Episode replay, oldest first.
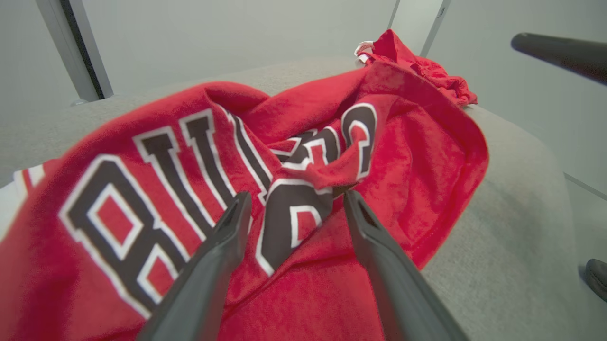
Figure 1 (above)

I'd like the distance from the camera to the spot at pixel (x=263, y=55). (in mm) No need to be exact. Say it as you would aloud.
Six hundred eighty-nine millimetres
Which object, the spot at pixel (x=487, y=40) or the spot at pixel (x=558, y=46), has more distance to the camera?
The spot at pixel (x=487, y=40)
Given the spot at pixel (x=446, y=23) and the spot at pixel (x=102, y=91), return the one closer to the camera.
The spot at pixel (x=102, y=91)
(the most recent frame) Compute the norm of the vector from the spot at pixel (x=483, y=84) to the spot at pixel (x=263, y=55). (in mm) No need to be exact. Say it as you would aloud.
Eight hundred ninety millimetres
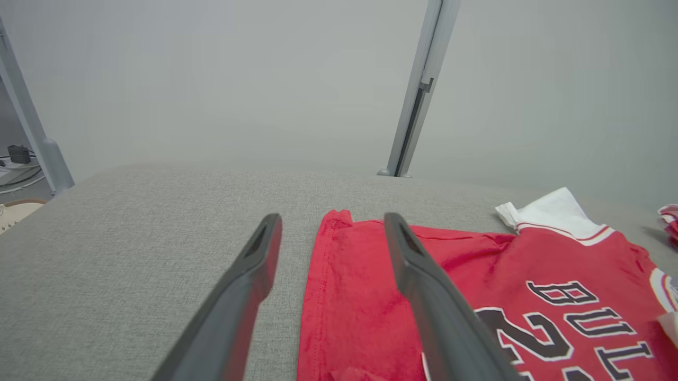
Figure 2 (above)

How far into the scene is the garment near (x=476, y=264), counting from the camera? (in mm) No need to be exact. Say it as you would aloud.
Two hundred sixty-two millimetres
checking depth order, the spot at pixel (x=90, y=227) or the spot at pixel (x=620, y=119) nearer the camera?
The spot at pixel (x=90, y=227)
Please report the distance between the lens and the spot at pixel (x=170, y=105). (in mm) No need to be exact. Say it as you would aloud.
Six hundred fifty-four millimetres
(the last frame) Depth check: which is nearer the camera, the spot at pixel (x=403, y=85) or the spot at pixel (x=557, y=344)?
The spot at pixel (x=557, y=344)
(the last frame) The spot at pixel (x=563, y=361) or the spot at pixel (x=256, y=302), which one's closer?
The spot at pixel (x=256, y=302)
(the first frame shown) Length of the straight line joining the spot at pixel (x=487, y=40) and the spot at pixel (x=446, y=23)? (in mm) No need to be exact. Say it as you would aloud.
Two hundred seven millimetres
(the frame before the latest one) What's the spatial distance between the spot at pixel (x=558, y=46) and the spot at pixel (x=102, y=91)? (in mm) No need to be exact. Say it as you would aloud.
Six hundred ninety millimetres
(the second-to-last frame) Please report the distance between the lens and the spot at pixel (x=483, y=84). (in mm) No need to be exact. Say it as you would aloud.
Nine hundred twenty-six millimetres
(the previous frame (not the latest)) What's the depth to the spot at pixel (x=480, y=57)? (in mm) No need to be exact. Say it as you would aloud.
Nine hundred twelve millimetres
